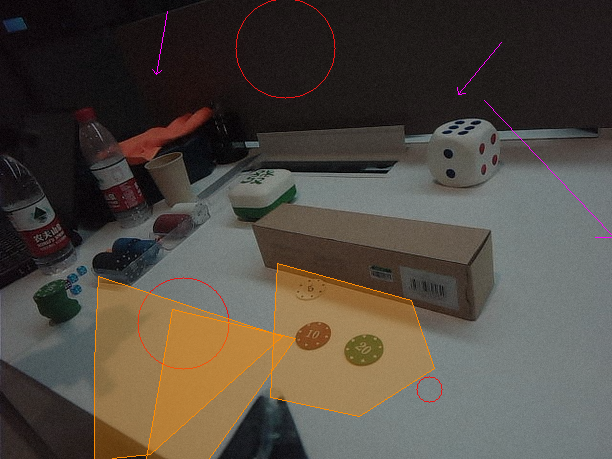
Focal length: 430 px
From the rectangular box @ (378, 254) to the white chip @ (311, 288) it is 11.3 centimetres.
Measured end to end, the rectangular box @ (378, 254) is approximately 29.2 centimetres.
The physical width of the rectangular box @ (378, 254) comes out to 9.2 centimetres.
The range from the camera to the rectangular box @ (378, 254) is 45.9 centimetres.
